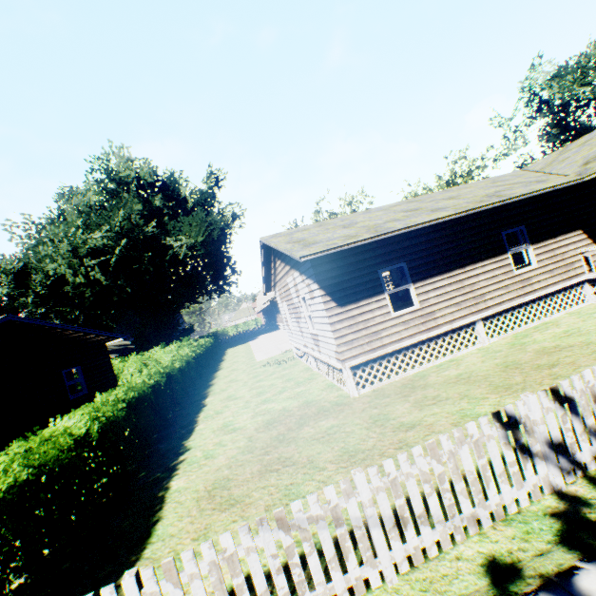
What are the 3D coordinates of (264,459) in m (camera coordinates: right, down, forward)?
(-0.79, 3.86, 7.29)

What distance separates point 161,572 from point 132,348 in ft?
147

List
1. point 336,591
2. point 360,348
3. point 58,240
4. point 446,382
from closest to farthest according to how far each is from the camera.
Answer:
point 336,591 → point 446,382 → point 360,348 → point 58,240

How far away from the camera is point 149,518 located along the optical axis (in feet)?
20.7

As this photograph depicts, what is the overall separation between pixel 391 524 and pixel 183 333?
4303 centimetres

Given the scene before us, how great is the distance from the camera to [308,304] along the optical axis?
37.5 feet

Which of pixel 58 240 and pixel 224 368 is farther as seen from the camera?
pixel 58 240

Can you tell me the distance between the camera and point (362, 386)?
10.2m

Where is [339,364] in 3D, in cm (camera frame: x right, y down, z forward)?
(132, 209, 956)

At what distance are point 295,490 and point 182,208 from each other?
44.0 metres

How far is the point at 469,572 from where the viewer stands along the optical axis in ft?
10.9

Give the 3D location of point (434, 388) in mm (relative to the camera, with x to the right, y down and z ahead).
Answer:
(3731, 2457, 8286)

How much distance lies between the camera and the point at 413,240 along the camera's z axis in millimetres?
10209

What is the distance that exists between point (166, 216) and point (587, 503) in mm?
44409

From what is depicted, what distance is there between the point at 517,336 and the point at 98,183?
45219 millimetres

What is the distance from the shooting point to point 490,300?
1060cm

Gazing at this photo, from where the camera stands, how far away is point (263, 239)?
13709mm

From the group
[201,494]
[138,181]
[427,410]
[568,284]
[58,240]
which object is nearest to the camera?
[201,494]

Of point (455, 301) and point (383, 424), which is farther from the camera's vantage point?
point (455, 301)

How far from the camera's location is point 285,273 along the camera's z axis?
45.7ft

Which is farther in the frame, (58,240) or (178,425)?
(58,240)

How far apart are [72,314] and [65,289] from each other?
342 centimetres

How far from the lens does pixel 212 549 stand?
3.12 metres
